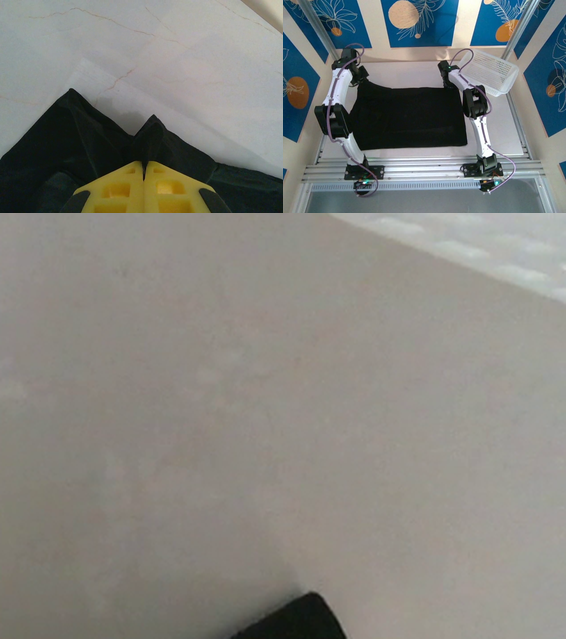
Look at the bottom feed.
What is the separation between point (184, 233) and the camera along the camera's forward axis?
0.371 feet

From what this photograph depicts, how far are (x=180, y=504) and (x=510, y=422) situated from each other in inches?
2.48

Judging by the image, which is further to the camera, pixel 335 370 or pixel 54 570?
pixel 335 370

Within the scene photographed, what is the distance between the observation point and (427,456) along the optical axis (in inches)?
5.02

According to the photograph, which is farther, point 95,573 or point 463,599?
point 463,599

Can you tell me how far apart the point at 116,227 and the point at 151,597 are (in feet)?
0.191

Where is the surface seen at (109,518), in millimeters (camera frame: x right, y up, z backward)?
(-27, -14, -106)

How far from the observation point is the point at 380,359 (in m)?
0.125

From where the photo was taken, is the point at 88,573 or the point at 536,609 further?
the point at 536,609

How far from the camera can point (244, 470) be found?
0.115m

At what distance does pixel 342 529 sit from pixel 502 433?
3.6 cm

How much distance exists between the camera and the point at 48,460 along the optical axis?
0.336 feet

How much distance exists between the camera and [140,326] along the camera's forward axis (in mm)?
109

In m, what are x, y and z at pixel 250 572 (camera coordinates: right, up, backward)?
(-0.005, -0.024, -0.114)

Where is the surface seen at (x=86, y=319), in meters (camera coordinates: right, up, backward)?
(-0.030, 0.017, -0.106)

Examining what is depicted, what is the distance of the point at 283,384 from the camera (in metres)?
0.118

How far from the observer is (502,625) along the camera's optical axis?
0.132 meters

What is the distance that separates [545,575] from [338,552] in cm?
4.2

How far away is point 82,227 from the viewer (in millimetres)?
107

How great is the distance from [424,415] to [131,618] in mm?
61
